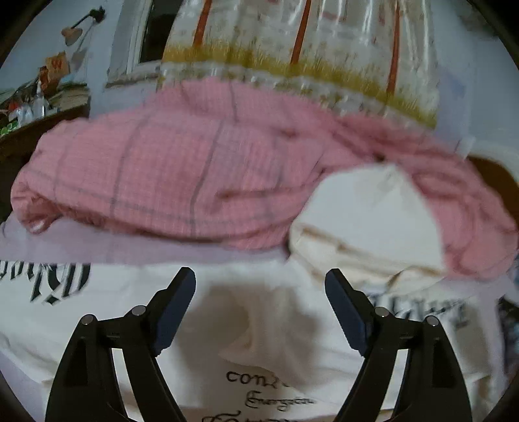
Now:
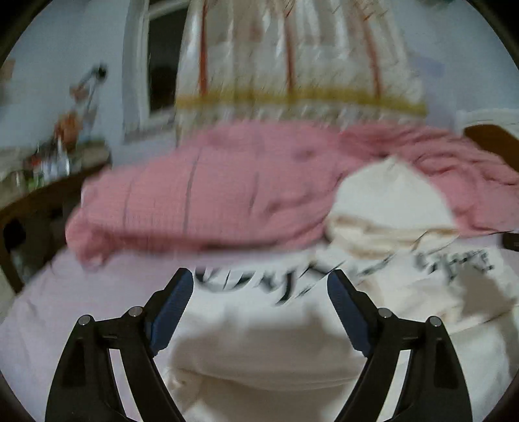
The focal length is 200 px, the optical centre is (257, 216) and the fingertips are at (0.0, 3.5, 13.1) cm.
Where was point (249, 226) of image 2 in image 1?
[190, 215]
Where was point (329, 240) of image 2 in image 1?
[290, 252]
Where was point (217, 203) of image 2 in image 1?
[154, 180]
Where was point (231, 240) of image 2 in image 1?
[165, 228]
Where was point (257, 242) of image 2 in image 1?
[197, 235]
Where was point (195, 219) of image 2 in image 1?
[126, 196]
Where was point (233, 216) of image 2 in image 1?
[171, 199]
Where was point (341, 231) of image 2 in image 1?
[307, 245]
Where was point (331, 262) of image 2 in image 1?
[284, 284]
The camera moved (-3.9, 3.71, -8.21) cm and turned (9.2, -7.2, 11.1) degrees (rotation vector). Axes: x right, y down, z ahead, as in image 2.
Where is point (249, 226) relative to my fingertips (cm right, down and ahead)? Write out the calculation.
Match in image 1: (190, 215)
Lens distortion: small
Without the rotation = (190, 215) rotated by (-9.2, 7.2, -11.1) degrees = (220, 257)
Shift in y = 257 - 226 = 31 px
Pixels from centre = 257 - 216 = 41 px
Depth = (focal length * move down - pixels from centre * move ahead) / shift = (200 * 3.71 - 41 * (-8.21)) / 31 = (742 - (-336.61)) / 31 = 1078.61 / 31 = 34.8 cm
Right of the camera = (x - centre x) * depth / focal length = (249 - 257) * 34.8 / 200 = -1.4 cm
Down from the camera = (y - centre y) * depth / focal length = (226 - 216) * 34.8 / 200 = 1.7 cm
Offset = (right, down, depth) - fingertips = (-1.4, 1.7, 34.8) - (0.0, 3.5, 13.1) = (-1.4, -1.8, 21.7) cm
Between the fingers? no
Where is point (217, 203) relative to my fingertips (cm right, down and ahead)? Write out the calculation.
Match in image 1: (154, 180)
Lens distortion: too large to triangulate
Depth by eye ≈ 32.9 cm
Right of the camera = (x - centre x) * depth / focal length = (217 - 257) * 32.9 / 200 = -6.6 cm
Down from the camera = (y - centre y) * depth / focal length = (203 - 216) * 32.9 / 200 = -2.1 cm
Offset = (right, down, depth) - fingertips = (-6.6, -2.1, 32.9) - (0.0, 3.5, 13.1) = (-6.6, -5.6, 19.8) cm
Between the fingers? no
